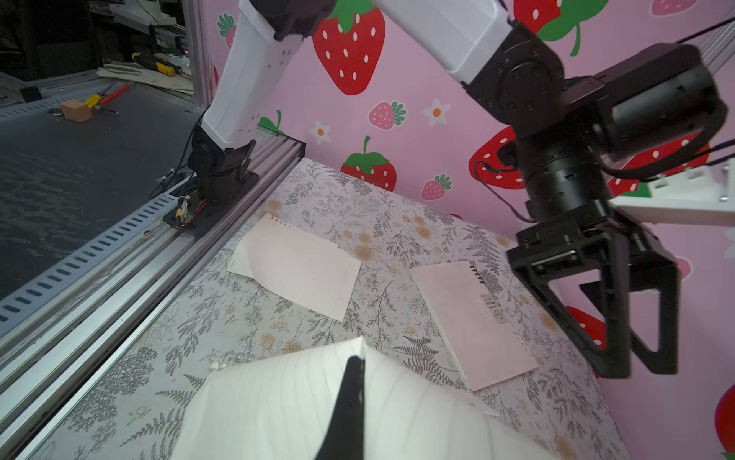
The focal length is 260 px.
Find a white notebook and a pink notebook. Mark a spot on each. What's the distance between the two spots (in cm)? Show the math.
White notebook: pixel (297, 264), depth: about 45.9 cm
Pink notebook: pixel (491, 355), depth: about 43.9 cm
Offset in the image plane: about 36.5 cm
Depth offset = 45.9 - 43.9 = 2.0 cm
Total distance = sqrt(offset in the image plane^2 + depth offset^2) = sqrt(36.5^2 + 2.0^2) = 36.6 cm
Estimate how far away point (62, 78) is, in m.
0.639
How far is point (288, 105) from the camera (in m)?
0.706
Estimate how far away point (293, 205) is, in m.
0.565
